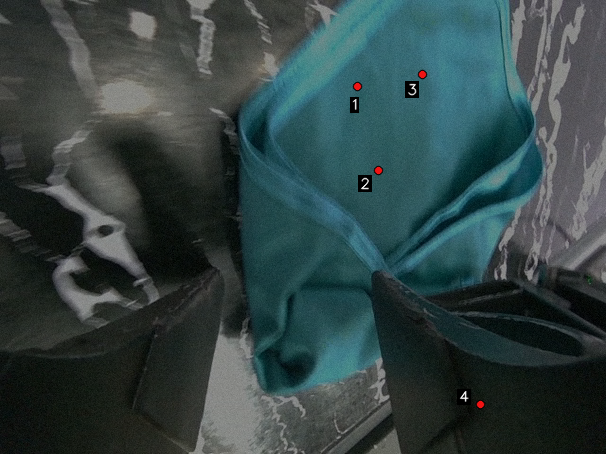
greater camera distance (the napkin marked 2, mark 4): The napkin marked 2.
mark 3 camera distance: 188 millimeters.
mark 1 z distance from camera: 166 millimeters.
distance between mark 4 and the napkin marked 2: 142 millimeters.
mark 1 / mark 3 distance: 45 millimeters.
